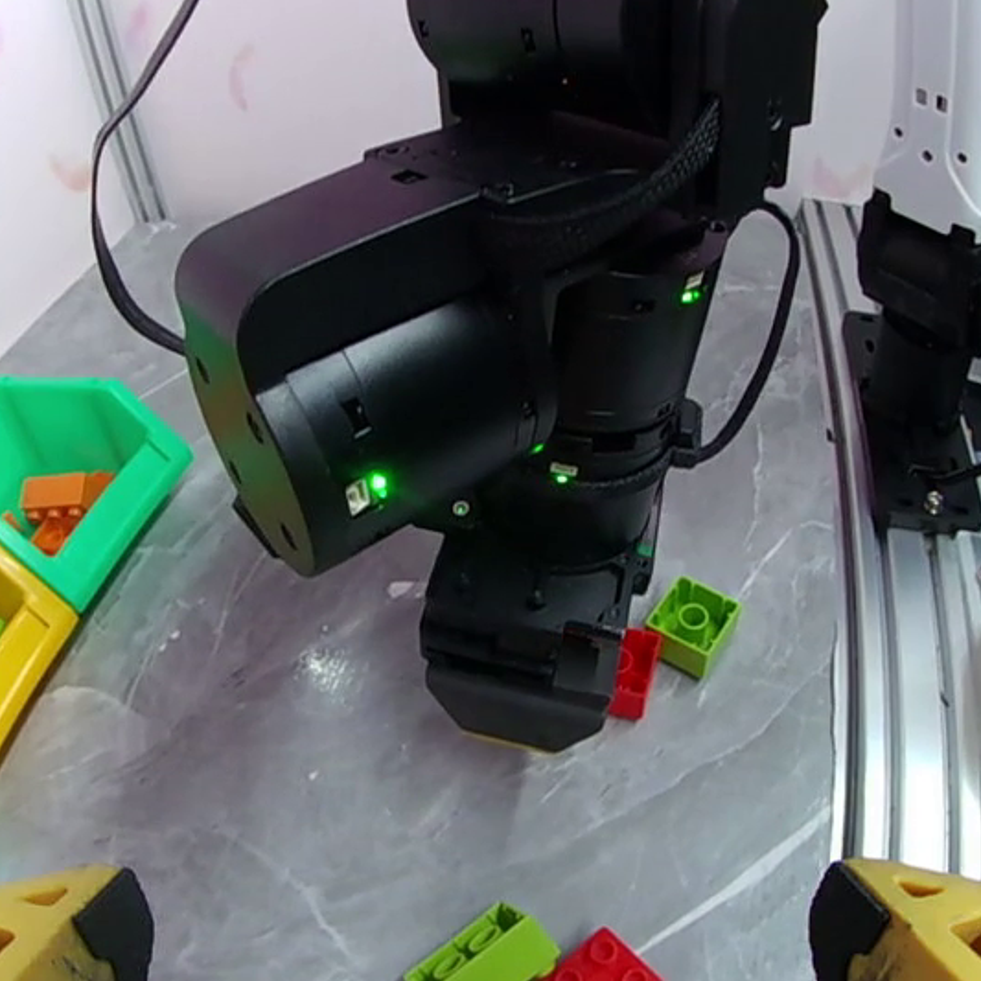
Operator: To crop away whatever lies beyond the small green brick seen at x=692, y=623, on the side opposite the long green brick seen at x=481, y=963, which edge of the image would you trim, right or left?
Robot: Right.
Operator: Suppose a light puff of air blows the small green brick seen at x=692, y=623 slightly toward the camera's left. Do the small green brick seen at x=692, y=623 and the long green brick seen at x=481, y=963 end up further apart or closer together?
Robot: Closer together.
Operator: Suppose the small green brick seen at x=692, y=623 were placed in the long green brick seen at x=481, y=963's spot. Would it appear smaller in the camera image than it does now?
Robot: No.
